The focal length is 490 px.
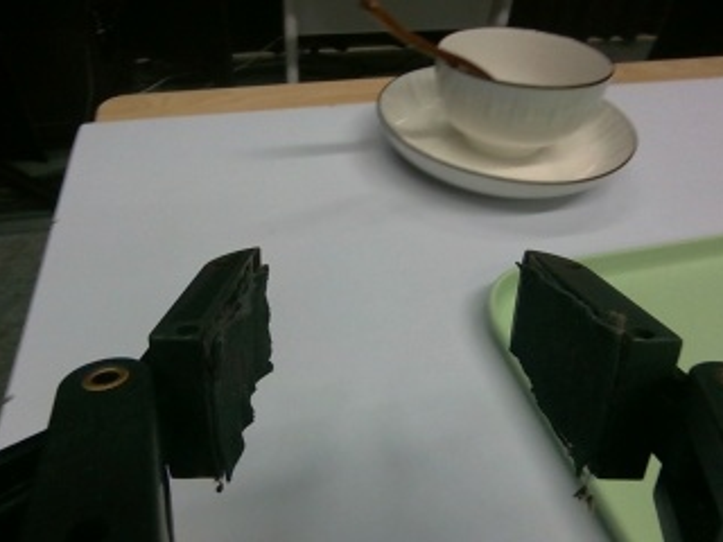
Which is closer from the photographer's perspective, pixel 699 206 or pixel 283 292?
pixel 283 292

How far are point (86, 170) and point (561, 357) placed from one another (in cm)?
33.9

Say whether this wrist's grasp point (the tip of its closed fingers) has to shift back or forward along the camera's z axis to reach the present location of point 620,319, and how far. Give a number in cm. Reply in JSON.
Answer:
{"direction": "back", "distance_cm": 3.4}

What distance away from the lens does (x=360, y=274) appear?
272mm

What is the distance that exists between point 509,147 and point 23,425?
310 mm

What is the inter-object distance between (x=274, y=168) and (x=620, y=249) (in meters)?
0.23

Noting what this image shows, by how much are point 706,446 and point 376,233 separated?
0.793 ft

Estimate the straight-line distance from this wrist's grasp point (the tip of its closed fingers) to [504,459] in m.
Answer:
0.13

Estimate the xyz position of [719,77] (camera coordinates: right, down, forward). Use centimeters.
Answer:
(36.9, -20.0, 51.4)

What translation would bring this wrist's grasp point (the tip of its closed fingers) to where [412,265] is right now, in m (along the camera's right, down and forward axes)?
(0.022, -0.005, 0.168)

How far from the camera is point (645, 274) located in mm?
280

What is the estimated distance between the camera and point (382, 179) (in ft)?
1.12

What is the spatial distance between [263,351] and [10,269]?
1.30 m

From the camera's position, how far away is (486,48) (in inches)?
14.49

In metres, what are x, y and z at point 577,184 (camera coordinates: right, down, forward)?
(0.130, -0.053, 0.299)

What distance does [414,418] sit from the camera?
0.21 metres

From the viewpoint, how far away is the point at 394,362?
0.23 meters

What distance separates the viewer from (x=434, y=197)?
330 mm

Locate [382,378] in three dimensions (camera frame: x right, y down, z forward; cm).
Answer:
(1.0, 4.9, 22.4)

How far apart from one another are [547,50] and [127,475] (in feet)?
1.30

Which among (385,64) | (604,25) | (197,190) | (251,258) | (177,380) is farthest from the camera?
(604,25)

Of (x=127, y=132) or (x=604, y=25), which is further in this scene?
(x=604, y=25)

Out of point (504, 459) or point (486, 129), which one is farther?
point (486, 129)

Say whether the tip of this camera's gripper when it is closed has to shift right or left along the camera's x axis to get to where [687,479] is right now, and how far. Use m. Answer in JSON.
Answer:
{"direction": "right", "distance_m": 0.038}

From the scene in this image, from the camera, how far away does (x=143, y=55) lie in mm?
1881

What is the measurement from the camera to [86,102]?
1.30 metres

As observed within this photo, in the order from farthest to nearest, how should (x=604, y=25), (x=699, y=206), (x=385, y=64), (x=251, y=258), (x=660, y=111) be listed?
(x=604, y=25) > (x=385, y=64) > (x=660, y=111) > (x=699, y=206) > (x=251, y=258)
